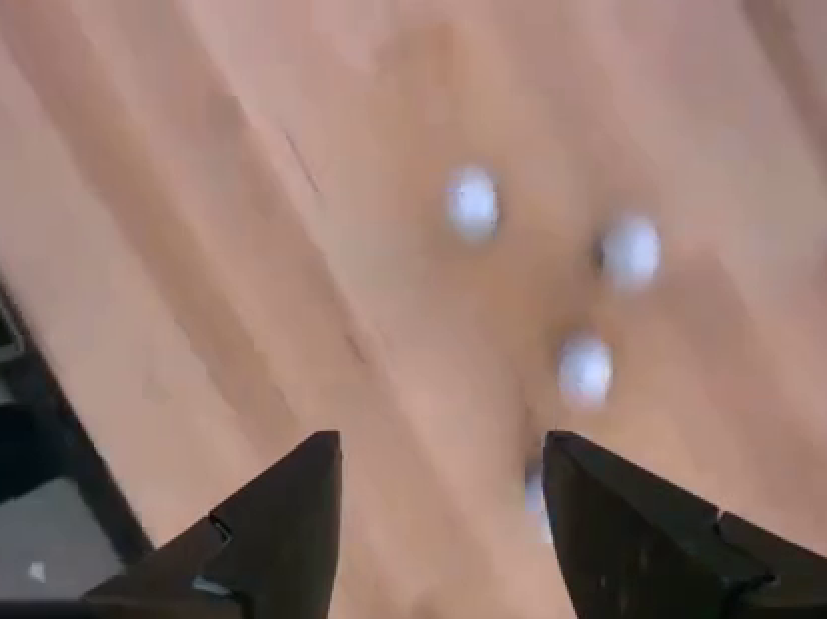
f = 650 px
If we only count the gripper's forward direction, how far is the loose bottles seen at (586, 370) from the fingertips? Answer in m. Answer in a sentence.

The loose bottles seen at (586, 370) lies ahead of the gripper tips, along the gripper axis, by 0.10 m.

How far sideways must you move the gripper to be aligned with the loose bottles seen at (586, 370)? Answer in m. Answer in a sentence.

Seen from the wrist camera, the loose bottles seen at (586, 370) is offset from the fingertips by 0.05 m to the right.

